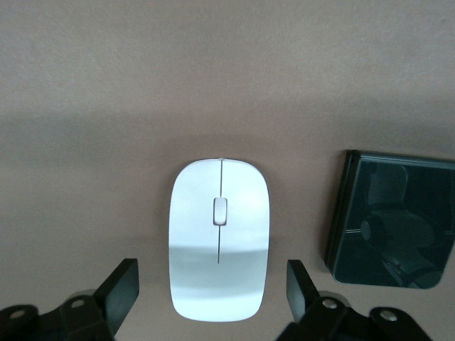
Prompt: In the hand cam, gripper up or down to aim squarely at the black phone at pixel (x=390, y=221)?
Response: up

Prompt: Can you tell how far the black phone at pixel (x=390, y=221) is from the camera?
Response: 0.160 meters

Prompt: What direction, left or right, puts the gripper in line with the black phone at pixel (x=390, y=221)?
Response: right

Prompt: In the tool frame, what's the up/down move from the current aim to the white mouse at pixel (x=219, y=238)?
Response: up 0.028 meters

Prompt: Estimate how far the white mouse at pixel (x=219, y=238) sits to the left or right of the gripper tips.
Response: right 0.005 meters

